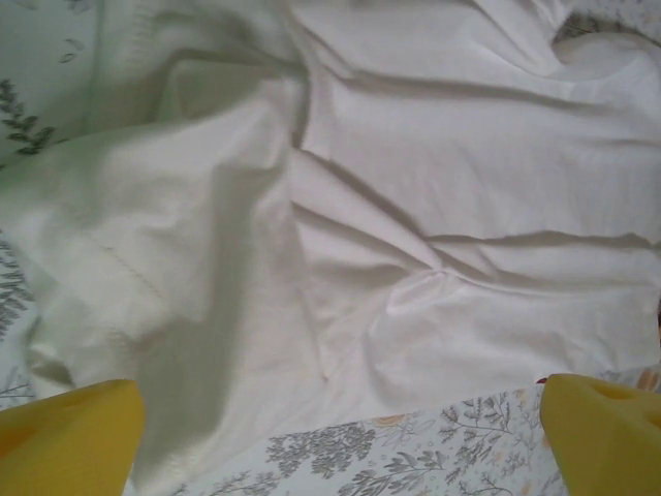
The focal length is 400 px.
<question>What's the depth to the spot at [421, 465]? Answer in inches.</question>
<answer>Looks like 12.2 inches.</answer>
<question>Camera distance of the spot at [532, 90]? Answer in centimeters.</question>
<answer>Maybe 27.6 centimeters.</answer>
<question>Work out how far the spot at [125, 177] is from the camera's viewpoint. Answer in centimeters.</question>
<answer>Its depth is about 15.8 centimeters.</answer>
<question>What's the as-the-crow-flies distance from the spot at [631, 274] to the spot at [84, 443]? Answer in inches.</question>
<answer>Roughly 20.4 inches.</answer>
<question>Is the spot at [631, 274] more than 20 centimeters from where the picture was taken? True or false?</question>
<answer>True</answer>
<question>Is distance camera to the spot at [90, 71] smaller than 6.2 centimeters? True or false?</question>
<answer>False</answer>
